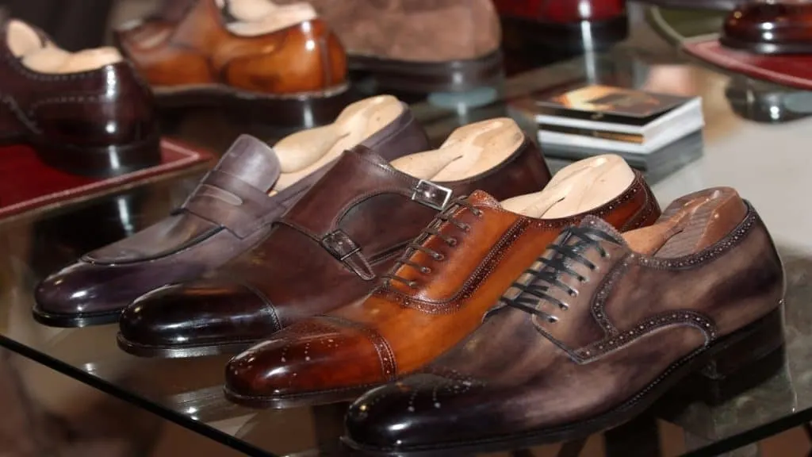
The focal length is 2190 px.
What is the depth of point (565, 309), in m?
1.166
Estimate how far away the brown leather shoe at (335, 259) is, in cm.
128.9
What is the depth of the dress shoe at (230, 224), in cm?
137.3
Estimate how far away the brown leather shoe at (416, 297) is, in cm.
120.9
